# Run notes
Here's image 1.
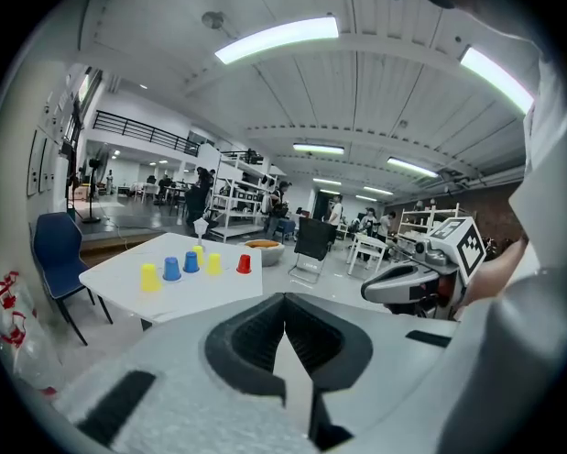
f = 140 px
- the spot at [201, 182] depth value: 3.64 metres
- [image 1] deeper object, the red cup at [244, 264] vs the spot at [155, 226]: the spot at [155, 226]
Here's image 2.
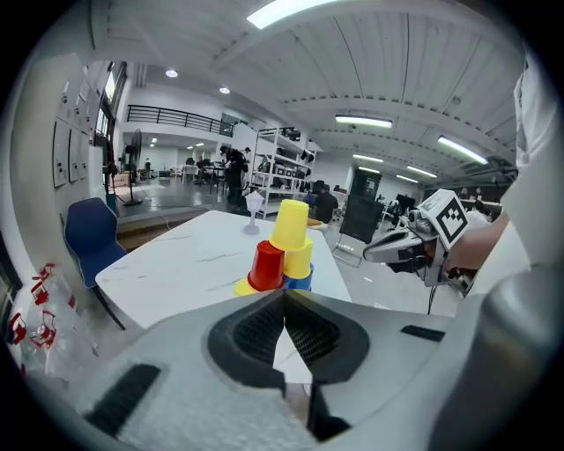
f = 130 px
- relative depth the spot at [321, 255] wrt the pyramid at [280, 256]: 0.31 metres
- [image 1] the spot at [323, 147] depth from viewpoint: 2.79 metres
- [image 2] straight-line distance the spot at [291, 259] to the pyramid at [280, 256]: 0.06 metres
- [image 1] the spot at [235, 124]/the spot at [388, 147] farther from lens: the spot at [235, 124]
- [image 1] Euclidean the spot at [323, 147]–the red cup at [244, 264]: 3.12 metres
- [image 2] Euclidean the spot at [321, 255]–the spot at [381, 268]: 2.09 metres
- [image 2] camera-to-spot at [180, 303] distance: 0.22 metres
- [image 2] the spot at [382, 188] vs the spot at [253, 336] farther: the spot at [382, 188]
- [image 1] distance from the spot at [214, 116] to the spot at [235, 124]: 0.62 metres
